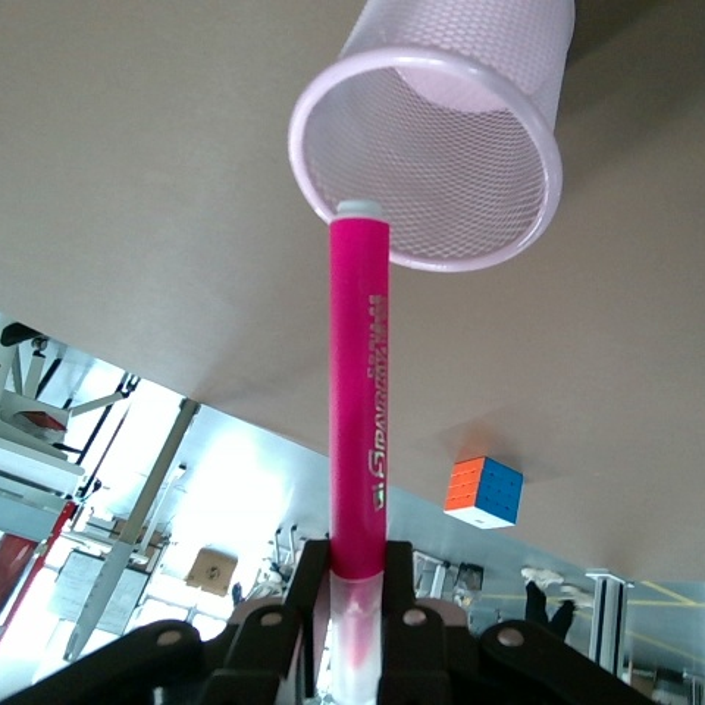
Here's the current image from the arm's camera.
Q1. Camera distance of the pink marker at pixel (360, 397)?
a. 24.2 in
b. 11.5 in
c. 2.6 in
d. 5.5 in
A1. d

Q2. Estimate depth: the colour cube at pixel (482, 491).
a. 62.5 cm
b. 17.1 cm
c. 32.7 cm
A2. a

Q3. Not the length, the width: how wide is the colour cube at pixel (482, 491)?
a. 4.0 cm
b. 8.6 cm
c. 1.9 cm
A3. b

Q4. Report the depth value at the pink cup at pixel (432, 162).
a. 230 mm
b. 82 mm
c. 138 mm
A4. a

